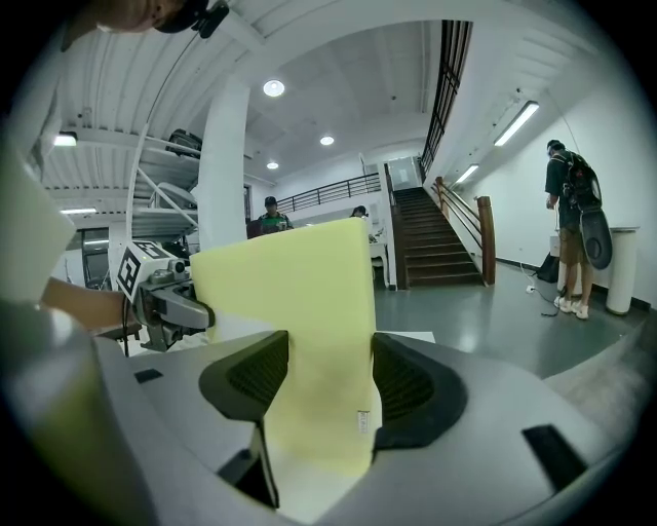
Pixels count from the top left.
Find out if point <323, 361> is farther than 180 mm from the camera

no

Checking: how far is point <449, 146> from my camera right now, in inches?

87.4 in

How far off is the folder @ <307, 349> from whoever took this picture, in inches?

3.8 in

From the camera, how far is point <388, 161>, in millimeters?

6098 mm

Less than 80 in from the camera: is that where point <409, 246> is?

no

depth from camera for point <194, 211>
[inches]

34.6 in

